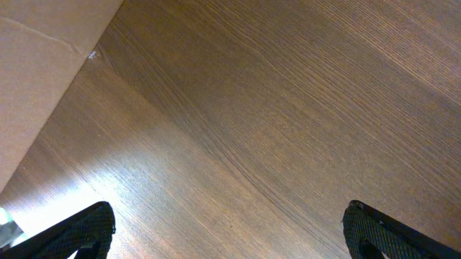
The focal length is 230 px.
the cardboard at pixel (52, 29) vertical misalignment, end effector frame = 5.5 cm up
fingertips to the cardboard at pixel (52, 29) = 43.1 cm
